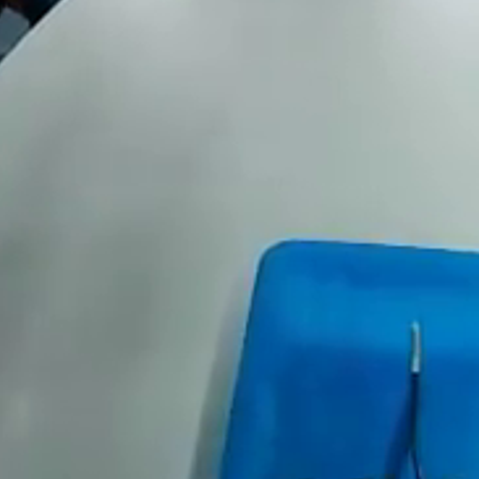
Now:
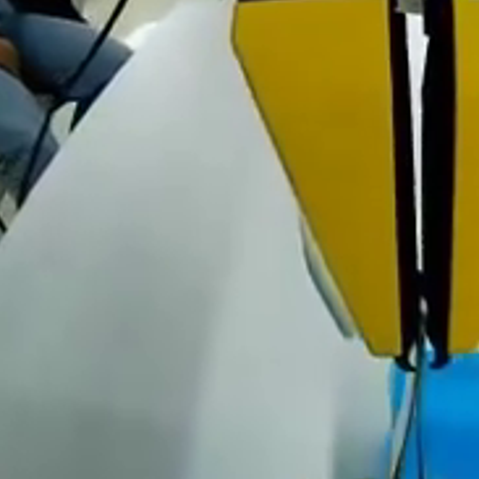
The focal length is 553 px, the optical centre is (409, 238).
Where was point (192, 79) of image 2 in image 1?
out of view
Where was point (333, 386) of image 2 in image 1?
[237, 294]
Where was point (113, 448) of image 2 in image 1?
out of view
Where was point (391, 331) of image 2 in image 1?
moved
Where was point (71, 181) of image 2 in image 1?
[12, 87]
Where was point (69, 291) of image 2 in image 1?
out of view
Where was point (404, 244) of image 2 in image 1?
moved
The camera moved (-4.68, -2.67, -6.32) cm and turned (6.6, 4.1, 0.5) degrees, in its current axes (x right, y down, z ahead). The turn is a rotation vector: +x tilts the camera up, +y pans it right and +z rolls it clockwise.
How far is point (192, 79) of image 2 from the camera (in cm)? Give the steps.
In image 1: out of view, so can't triangulate
Estimated depth ≈ 48.5 cm
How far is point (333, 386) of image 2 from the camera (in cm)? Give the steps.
In image 1: (237, 294)
Lens distortion: too large to triangulate
Estimated depth ≈ 27.1 cm
